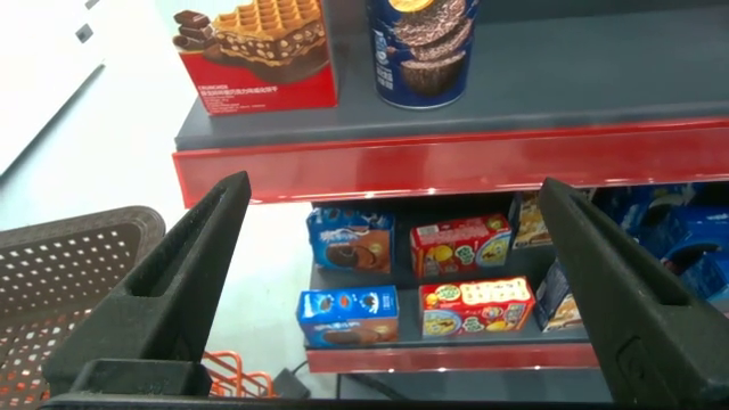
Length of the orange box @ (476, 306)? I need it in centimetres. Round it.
14 centimetres
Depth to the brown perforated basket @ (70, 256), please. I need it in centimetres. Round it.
28 centimetres
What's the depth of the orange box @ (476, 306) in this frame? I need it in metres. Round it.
0.46 metres
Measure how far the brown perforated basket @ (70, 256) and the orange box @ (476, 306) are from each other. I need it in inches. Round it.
16 inches
